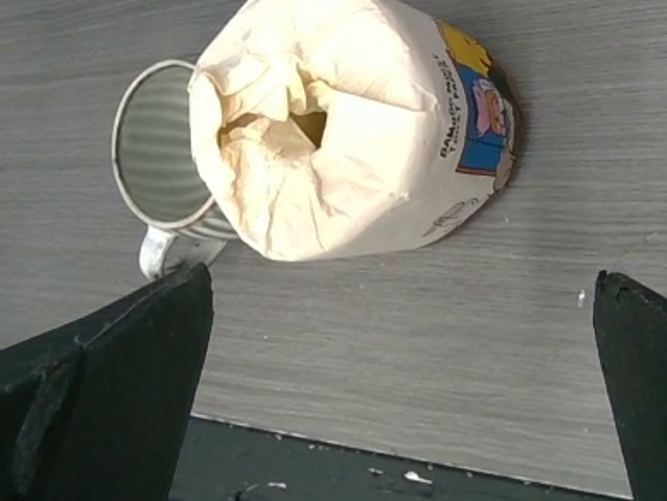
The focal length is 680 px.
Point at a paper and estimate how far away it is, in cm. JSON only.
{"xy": [413, 152], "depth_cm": 24.4}
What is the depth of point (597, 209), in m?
0.327
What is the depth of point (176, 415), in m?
0.128
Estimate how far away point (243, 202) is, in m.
0.273
